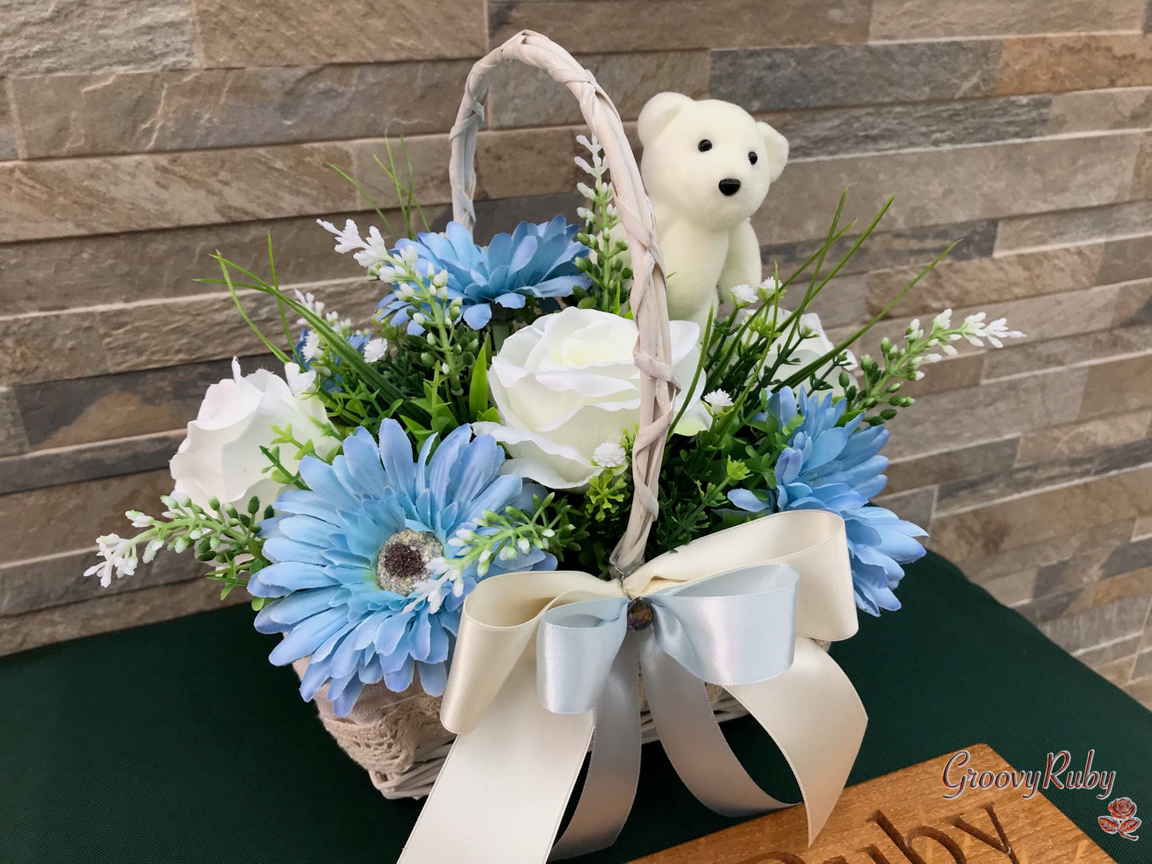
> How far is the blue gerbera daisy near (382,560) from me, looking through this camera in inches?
roughly 17.1 inches
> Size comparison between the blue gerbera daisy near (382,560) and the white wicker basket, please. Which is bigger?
the white wicker basket
